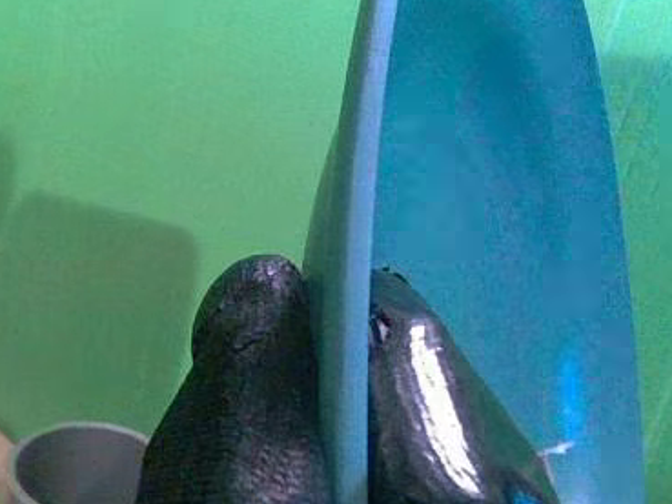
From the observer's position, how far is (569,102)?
20.7cm

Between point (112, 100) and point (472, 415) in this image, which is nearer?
point (472, 415)

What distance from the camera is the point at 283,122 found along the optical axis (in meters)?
0.418

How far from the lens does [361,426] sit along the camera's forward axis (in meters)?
0.065

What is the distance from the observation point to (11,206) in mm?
457

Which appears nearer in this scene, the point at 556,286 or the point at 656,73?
the point at 556,286

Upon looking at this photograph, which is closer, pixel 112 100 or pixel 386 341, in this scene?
pixel 386 341

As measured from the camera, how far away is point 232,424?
6.3 cm

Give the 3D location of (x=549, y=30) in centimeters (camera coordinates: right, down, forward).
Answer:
(5.3, -5.6, 19.0)

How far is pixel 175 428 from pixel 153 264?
1.283ft

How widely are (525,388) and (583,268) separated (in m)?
0.041

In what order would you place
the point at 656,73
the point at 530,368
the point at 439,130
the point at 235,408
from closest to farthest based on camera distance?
the point at 235,408
the point at 439,130
the point at 530,368
the point at 656,73

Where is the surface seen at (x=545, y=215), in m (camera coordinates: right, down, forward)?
(0.059, -0.010, 0.216)

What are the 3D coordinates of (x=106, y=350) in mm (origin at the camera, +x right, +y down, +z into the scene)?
(-146, 63, 462)

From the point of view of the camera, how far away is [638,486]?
23.1 cm

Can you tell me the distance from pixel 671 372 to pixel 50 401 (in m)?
0.372

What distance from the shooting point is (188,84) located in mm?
425

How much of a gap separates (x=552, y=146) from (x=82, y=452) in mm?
306

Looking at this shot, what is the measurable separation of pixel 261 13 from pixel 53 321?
0.234 metres

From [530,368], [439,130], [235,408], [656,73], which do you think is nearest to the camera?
[235,408]

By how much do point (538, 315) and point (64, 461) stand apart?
282mm

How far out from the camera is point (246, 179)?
0.427m

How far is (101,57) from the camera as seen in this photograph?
43.2cm
